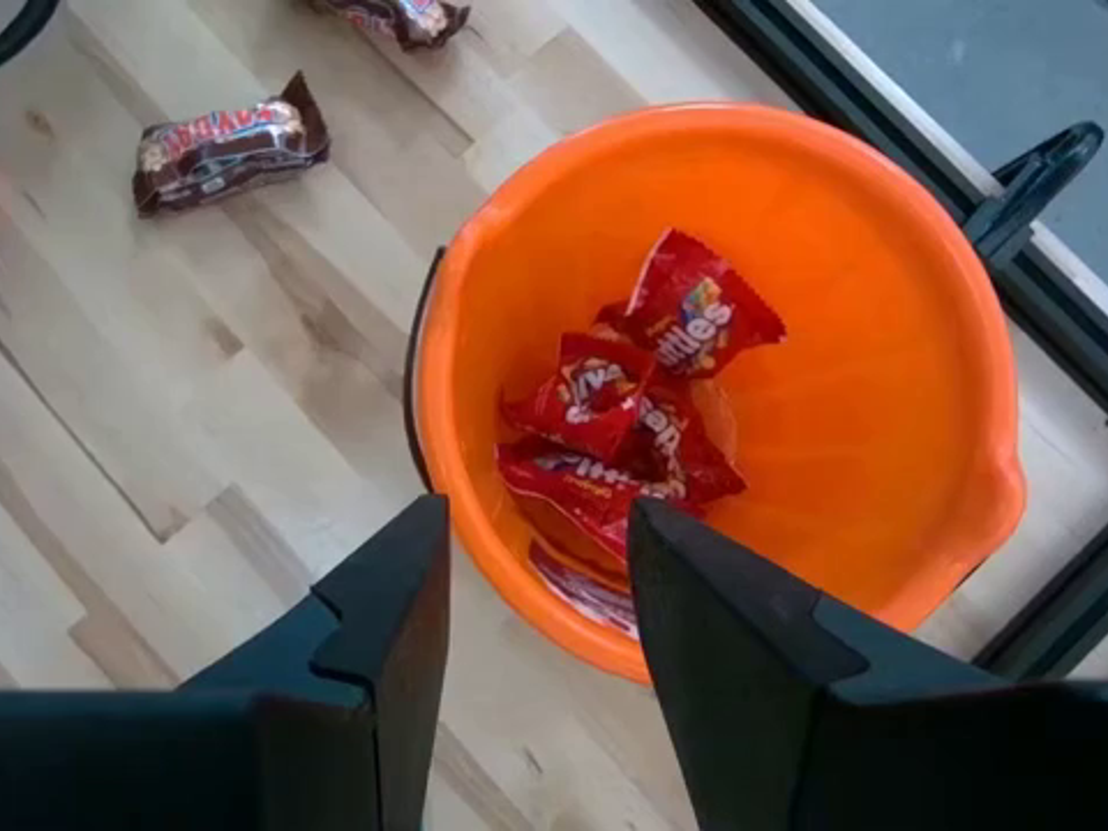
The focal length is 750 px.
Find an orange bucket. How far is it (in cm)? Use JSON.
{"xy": [839, 275], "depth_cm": 25.1}
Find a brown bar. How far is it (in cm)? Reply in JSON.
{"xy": [225, 139], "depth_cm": 33.1}
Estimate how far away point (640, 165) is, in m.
0.232
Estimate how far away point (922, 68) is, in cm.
122.6
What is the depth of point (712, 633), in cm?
8.0
